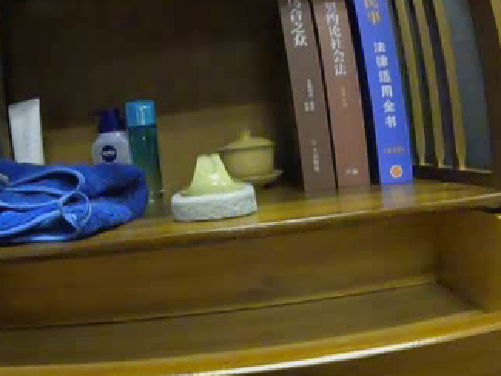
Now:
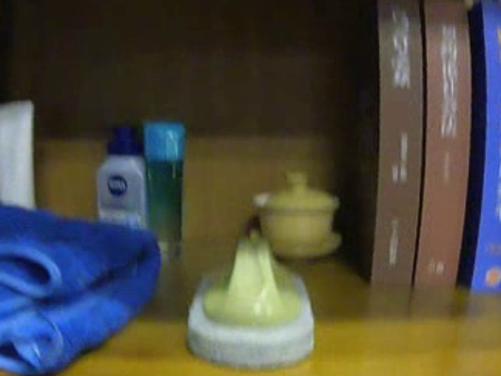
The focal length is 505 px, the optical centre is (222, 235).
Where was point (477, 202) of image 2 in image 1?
[371, 119]
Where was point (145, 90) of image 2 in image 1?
[122, 83]
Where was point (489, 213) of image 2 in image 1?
[381, 125]
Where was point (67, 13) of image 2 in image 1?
[52, 32]
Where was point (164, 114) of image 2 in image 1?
[138, 96]
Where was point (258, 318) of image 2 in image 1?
[215, 188]
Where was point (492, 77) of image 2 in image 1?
[365, 31]
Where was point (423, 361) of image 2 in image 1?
[332, 206]
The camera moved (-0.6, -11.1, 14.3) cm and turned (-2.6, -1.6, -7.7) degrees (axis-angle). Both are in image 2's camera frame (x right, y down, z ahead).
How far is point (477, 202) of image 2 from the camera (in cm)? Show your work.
Match in image 1: (371, 119)
Lens distortion: too large to triangulate
Depth by eye ≈ 35.7 cm
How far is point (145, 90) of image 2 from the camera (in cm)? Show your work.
Match in image 1: (122, 83)
Lens distortion: too large to triangulate
Depth by eye ≈ 51.1 cm
